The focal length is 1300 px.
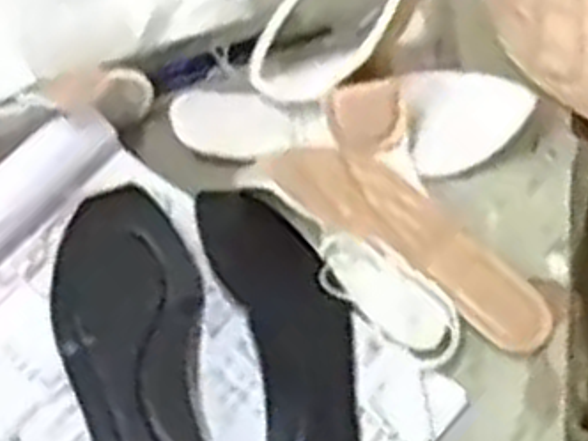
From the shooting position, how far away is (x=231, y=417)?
0.721 meters

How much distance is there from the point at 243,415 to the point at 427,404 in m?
0.103

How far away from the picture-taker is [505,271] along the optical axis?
0.768 meters

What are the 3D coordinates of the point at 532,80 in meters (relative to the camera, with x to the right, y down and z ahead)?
(0.157, -0.092, 0.856)

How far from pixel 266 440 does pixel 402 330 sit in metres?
0.107

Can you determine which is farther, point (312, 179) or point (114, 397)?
point (312, 179)

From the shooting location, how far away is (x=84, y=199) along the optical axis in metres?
0.794

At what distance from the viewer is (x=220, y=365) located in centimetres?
74.3

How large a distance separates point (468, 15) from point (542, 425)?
11.87 inches

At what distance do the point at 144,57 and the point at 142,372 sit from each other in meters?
0.239

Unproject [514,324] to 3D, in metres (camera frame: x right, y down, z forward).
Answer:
(0.127, 0.060, 0.750)

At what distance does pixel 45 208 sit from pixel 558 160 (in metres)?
0.326

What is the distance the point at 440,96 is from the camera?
851mm

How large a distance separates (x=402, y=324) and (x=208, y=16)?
0.249 m

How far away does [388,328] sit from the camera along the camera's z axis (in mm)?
750

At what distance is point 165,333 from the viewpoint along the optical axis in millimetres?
717

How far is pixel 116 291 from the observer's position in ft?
2.481

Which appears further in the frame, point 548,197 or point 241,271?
point 548,197

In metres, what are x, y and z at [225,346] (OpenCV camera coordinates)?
(-0.039, 0.072, 0.751)

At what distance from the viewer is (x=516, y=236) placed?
786 mm

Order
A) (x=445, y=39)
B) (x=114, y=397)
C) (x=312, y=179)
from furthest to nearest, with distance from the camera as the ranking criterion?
(x=445, y=39), (x=312, y=179), (x=114, y=397)

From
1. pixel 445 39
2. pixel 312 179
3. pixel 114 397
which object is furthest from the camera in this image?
pixel 445 39

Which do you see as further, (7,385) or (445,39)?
(445,39)
